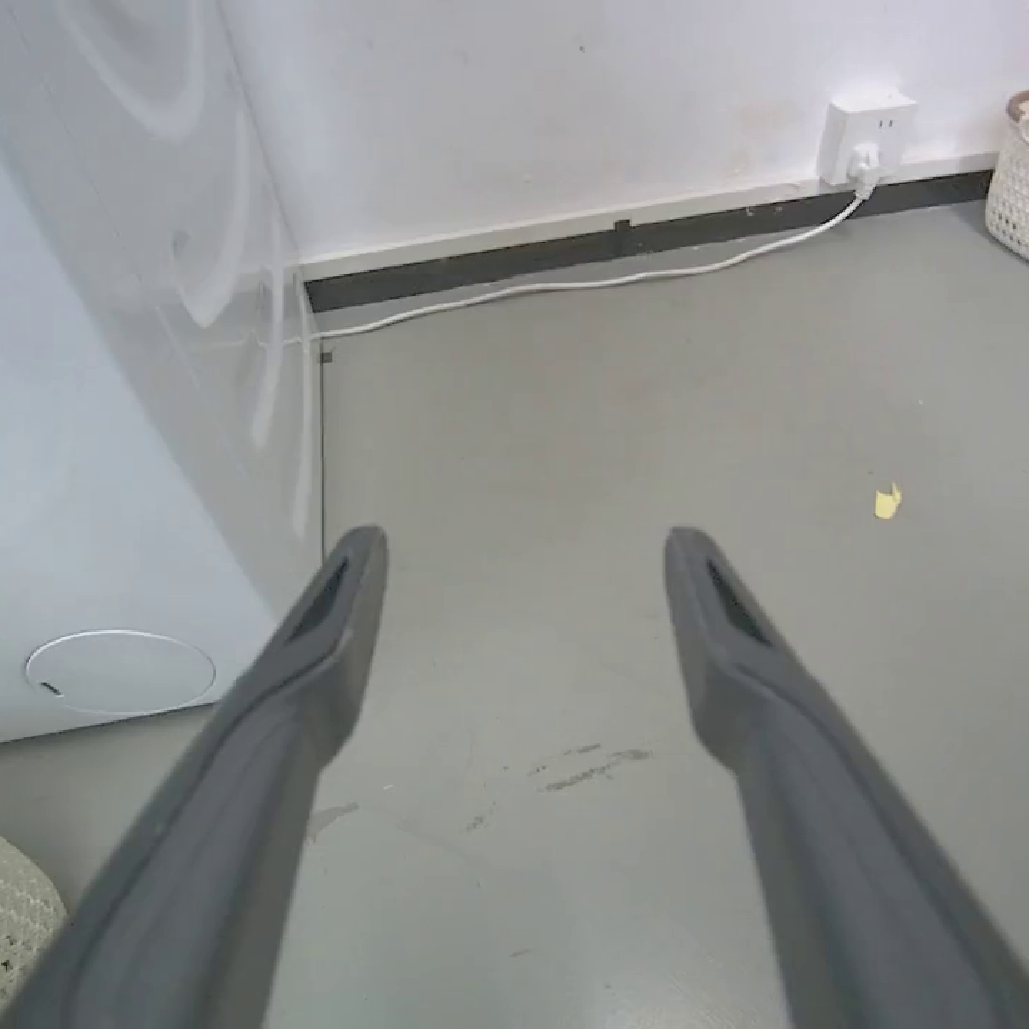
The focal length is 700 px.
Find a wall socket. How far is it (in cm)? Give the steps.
Pixel: (869, 112)
Edges: (824, 131), (905, 143)
Apparent span = √((905 − 824)² + (143 − 131)²) = 82 px
Actual span ≈ 9.9 cm
Distance = focal length × actual span / apparent span = 700 × 9.9 / 82 = 84.5 cm
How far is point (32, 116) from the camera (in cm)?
24.0
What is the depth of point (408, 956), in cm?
41.9
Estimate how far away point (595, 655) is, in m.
0.54
